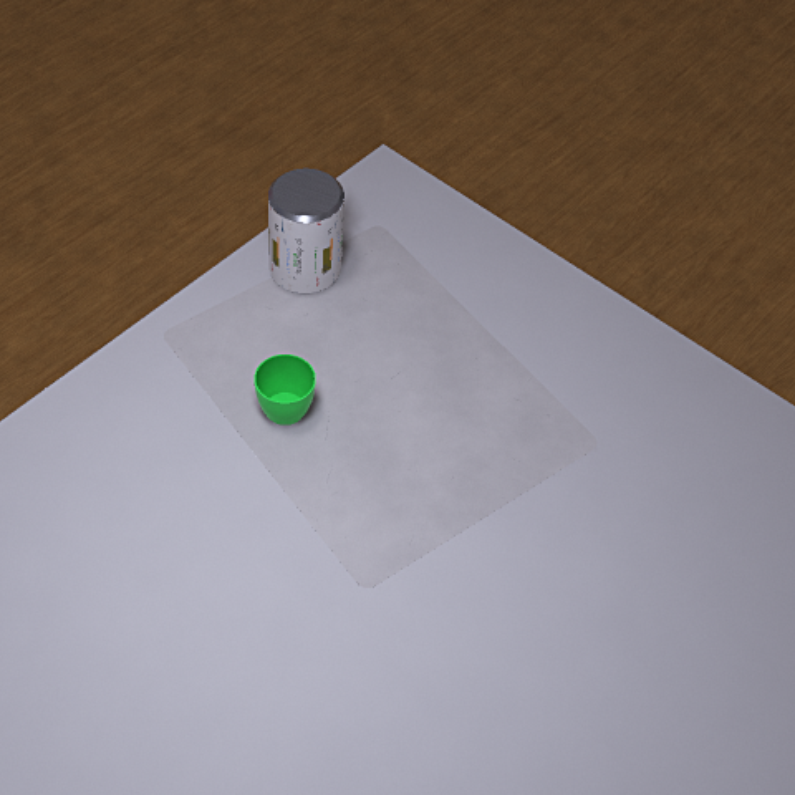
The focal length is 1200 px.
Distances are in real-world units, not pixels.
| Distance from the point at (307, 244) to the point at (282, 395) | 14.9 cm |
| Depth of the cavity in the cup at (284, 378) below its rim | 4.6 cm |
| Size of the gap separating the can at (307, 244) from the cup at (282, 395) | 11.5 cm |
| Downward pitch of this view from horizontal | 53° |
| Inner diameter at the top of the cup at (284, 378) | 5.4 cm |
